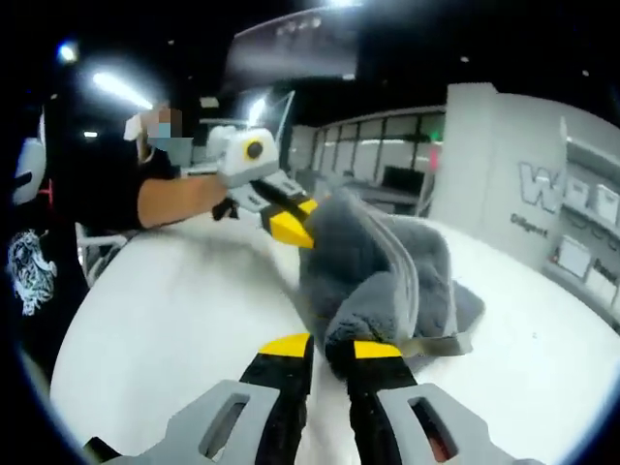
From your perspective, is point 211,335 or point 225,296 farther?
point 225,296

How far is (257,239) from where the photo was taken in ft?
1.296

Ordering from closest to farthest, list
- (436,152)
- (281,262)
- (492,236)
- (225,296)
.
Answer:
(225,296) → (281,262) → (492,236) → (436,152)

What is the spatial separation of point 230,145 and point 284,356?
229mm

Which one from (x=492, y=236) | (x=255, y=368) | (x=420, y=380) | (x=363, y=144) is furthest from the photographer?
(x=363, y=144)

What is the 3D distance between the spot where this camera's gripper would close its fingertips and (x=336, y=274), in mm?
66

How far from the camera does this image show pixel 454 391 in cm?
12.3

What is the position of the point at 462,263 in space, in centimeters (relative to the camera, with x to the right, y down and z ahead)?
(36.9, 5.6, 45.0)

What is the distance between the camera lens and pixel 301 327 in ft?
0.647

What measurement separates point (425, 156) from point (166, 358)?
3.926 metres

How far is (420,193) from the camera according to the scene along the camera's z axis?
8.109 feet

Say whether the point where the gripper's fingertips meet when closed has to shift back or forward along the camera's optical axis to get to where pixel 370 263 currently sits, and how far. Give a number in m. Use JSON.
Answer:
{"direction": "forward", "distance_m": 0.034}

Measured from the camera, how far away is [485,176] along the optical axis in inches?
69.80

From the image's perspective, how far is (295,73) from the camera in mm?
479

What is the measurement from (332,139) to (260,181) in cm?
586.2

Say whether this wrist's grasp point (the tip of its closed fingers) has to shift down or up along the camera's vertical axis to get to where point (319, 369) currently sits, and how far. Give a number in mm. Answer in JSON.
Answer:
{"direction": "down", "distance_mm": 54}

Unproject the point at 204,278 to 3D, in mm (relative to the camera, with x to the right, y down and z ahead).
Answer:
(-160, 50, 244)

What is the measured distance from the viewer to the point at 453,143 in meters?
2.023

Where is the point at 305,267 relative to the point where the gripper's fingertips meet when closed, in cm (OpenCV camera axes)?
(-2.9, -2.8, 9.0)

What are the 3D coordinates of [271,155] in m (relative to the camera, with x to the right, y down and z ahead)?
(-0.065, -0.110, 0.241)

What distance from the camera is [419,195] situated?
2478 millimetres

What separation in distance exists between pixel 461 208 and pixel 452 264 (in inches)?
87.84

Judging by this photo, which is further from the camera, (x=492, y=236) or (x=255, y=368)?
(x=492, y=236)

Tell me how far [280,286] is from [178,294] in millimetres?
135

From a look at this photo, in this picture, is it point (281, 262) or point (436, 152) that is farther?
point (436, 152)

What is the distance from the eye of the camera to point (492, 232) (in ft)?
5.939

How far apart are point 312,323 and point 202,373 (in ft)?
0.406
